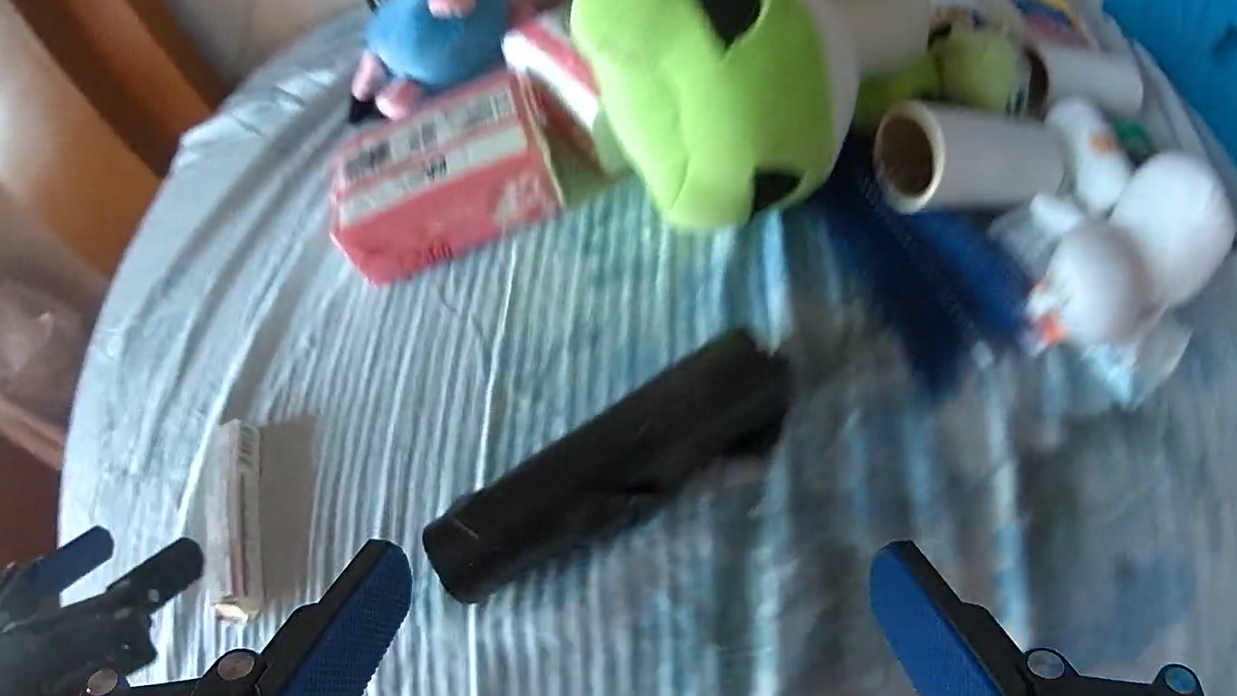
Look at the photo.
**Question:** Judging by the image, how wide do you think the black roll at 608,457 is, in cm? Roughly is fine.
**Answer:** 4 centimetres.

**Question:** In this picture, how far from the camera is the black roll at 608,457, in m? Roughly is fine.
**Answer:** 0.19 metres.

